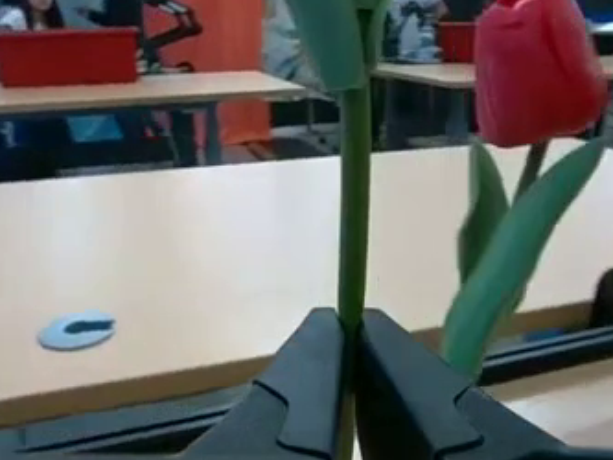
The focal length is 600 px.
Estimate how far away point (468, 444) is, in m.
0.061
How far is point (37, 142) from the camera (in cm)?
271.7
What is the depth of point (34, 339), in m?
0.595
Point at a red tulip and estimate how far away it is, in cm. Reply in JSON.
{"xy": [542, 91], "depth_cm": 14.9}
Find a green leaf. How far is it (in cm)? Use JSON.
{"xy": [485, 304], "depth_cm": 16.0}
